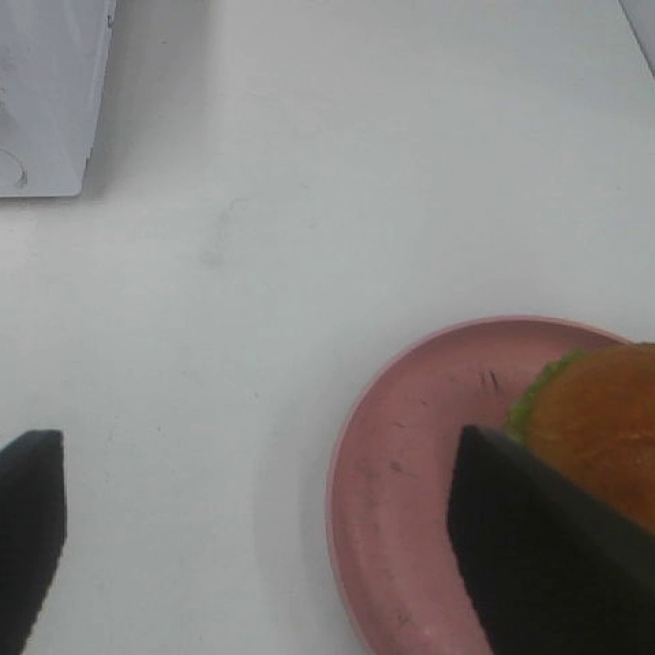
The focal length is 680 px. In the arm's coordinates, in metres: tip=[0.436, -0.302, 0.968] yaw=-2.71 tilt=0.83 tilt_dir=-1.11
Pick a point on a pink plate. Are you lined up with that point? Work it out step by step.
Pink plate: pixel (407, 464)
Where the gripper would land, going straight down: (259, 584)
Offset right in the picture ≈ 0.076 m
Offset up in the picture ≈ 0.057 m
Picture right, in the arm's axes = (cos(yaw), sin(yaw)) = (cos(-2.71), sin(-2.71)) = (-0.908, -0.418)
Picture up, in the arm's axes = (-sin(yaw), cos(yaw)) = (0.418, -0.908)
Move = offset right × picture right + offset up × picture up = 0.076 × (-0.908, -0.418) + 0.057 × (0.418, -0.908) = (-0.045, -0.084) m
Target = tip + move = (0.436, -0.302) + (-0.045, -0.084) = (0.391, -0.386) m
Distance to move = √((-0.045)² + (-0.084)²) = 0.095 m
Lined up (within 0.02 m)? 0.095 ≥ 0.02, so no
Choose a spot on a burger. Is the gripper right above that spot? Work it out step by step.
Burger: pixel (625, 423)
Where the gripper would land, going straight down: (259, 584)
Offset right in the picture ≈ 0.138 m
Offset up in the picture ≈ 0.049 m
Picture right, in the arm's axes = (cos(yaw), sin(yaw)) = (cos(-2.71), sin(-2.71)) = (-0.908, -0.418)
Picture up, in the arm's axes = (-sin(yaw), cos(yaw)) = (0.418, -0.908)
Move = offset right × picture right + offset up × picture up = 0.138 × (-0.908, -0.418) + 0.049 × (0.418, -0.908) = (-0.105, -0.102) m
Target = tip + move = (0.436, -0.302) + (-0.105, -0.102) = (0.331, -0.404) m
Distance to move = √((-0.105)² + (-0.102)²) = 0.146 m
Lined up (within 0.02 m)? 0.146 ≥ 0.02, so no
